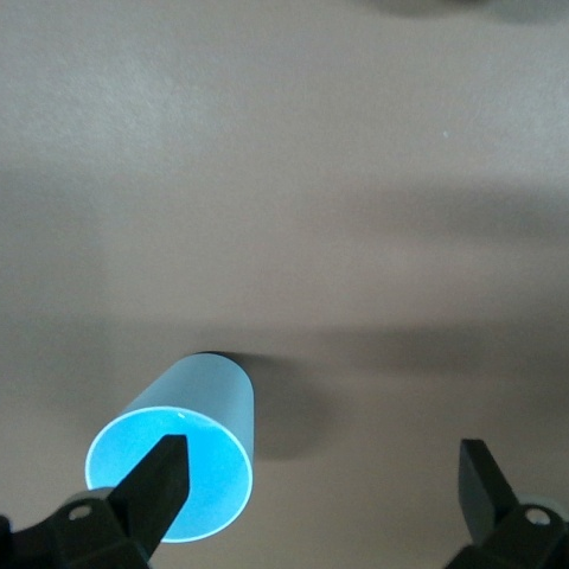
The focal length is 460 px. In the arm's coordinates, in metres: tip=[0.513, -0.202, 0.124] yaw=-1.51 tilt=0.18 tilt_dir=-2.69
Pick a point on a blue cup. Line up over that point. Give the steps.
Blue cup: pixel (200, 400)
Going straight down, the gripper lands at: (322, 337)
Error right in the image: about -0.060 m
Error up in the image: about -0.005 m
Image right, in the arm's axes = (cos(yaw), sin(yaw)) = (cos(-1.51), sin(-1.51)) = (0.061, -0.998)
Image up, in the arm's axes = (-sin(yaw), cos(yaw)) = (0.998, 0.061)
Move = error right * image right + error up * image up = -0.060 * (0.061, -0.998) + (-0.005) * (0.998, 0.061) = (-0.009, 0.060) m
Goal = tip + move = (0.513, -0.202) + (-0.009, 0.060) = (0.504, -0.142) m
Distance to move = sqrt((-0.009)^2 + 0.060^2) = 0.061 m
Lined up before moving (within 0.02 m)? 0.061 >= 0.02, so no
